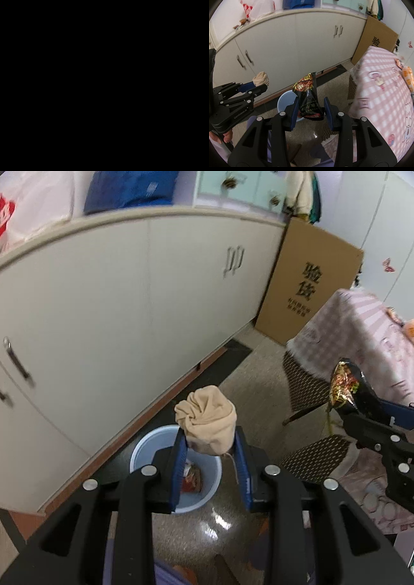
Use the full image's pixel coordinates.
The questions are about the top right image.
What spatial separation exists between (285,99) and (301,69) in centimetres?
31.8

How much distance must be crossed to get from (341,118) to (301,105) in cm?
6.3

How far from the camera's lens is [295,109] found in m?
0.090

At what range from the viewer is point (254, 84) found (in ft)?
0.460

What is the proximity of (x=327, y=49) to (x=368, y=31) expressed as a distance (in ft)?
2.089

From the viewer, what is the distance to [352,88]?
17.83 inches

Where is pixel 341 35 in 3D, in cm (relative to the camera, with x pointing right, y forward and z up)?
(29.3, 65.5, 43.3)

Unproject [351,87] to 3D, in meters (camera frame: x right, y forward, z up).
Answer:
(0.253, 0.457, -0.056)

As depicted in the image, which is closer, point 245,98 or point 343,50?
point 245,98

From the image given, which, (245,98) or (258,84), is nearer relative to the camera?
(245,98)

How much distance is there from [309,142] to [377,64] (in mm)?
785

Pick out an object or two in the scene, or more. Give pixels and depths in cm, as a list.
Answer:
- black snack wrapper [308,97]: 11.4 cm

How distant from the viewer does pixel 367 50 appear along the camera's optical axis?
205mm

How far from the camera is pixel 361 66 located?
0.517 feet

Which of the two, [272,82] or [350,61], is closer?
[272,82]

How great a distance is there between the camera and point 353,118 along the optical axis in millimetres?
71

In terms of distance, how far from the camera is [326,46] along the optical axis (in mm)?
684

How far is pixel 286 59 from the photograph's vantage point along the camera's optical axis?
1.853 feet
